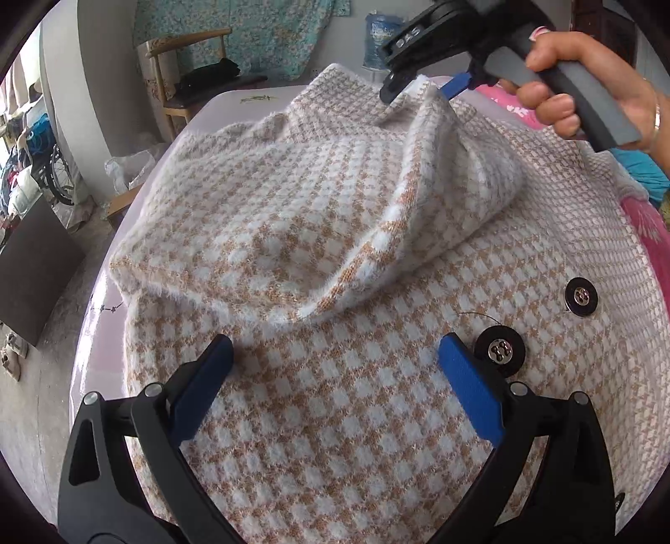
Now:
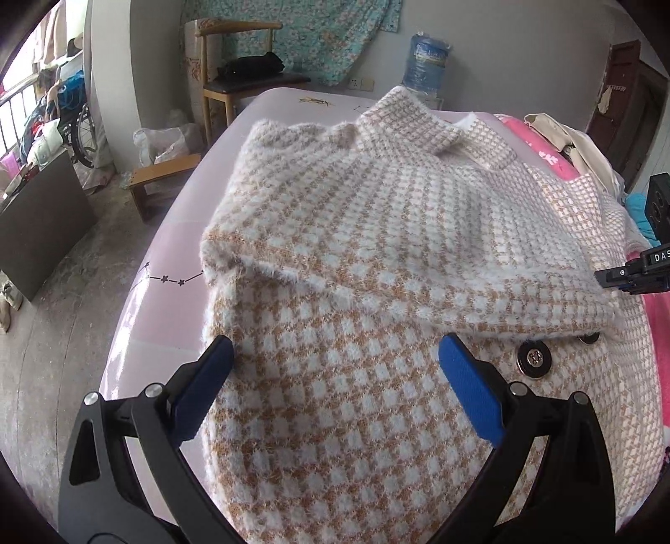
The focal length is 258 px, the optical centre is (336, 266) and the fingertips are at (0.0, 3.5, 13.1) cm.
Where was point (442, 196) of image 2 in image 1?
[366, 160]
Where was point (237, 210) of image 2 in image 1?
[134, 234]
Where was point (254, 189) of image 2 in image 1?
[154, 208]
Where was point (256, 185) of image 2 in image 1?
[157, 203]
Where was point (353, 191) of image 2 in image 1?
[259, 183]
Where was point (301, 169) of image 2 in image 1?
[206, 174]
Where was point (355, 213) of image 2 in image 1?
[252, 206]
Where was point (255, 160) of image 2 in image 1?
[165, 177]
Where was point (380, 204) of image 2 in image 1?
[288, 188]
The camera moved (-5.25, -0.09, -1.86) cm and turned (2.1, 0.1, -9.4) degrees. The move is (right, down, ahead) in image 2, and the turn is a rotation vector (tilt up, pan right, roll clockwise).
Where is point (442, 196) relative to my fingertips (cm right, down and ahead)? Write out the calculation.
Same point in image 1: (366, 160)
Lens distortion: too large to triangulate
Depth by eye ≈ 19.3 cm
Right of the camera ≈ 8.7 cm
Down from the camera ≈ -5.8 cm
From the fingertips = (right, down, depth) − fingertips = (8.7, -5.8, 19.3) − (0.0, 3.5, 13.1) = (8.7, -9.3, 6.2) cm
Would closing now pinch that exact spot? no
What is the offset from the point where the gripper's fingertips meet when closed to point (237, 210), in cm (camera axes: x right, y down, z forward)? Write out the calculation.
Same point in image 1: (134, 234)
Lens distortion: too large to triangulate
Depth by eye ≈ 13.8 cm
Right of the camera ≈ -5.7 cm
Down from the camera ≈ -3.3 cm
From the fingertips = (right, down, depth) − fingertips = (-5.7, -3.3, 13.8) − (0.0, 3.5, 13.1) = (-5.7, -6.8, 0.7) cm
Would closing now pinch that exact spot? no
